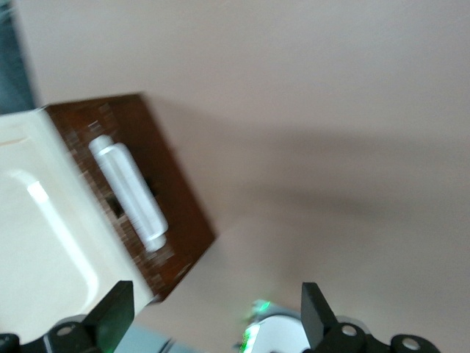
Centering the tool tip on the white bar handle calls for a sideways translation of 16 centimetres left.
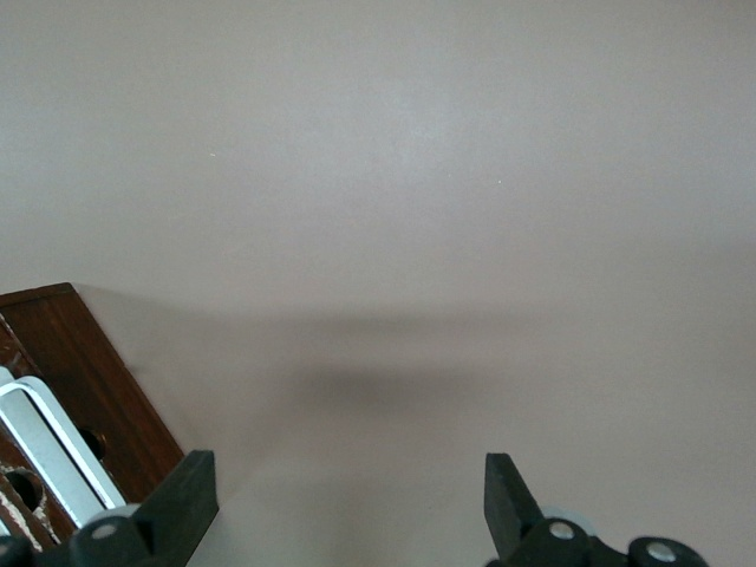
Centering the tool tip on the white bar handle calls for a sideways translation of 30 centimetres left.
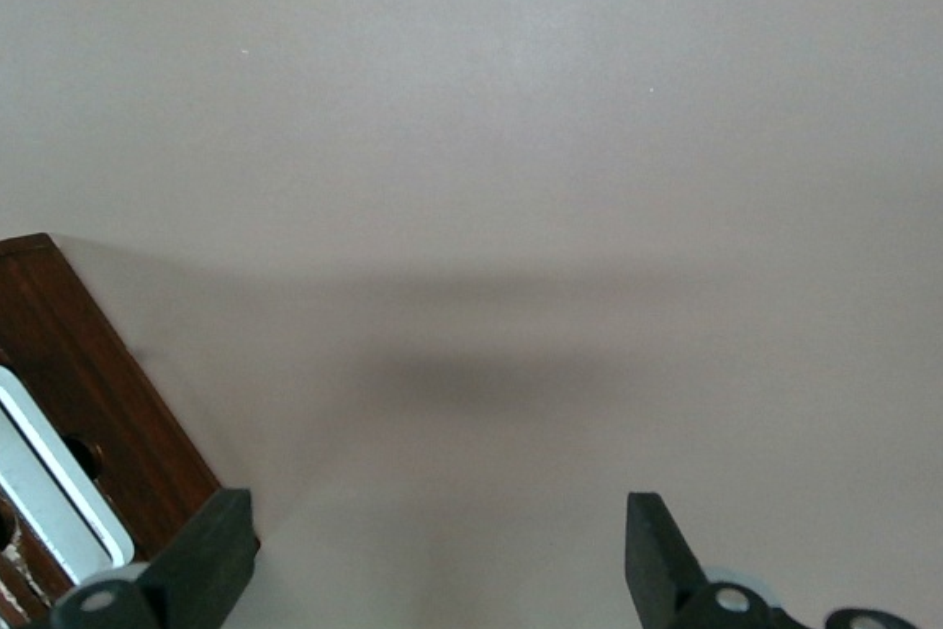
Centering the tool tip on the white bar handle calls for a sideways translation of 29 centimetres left.
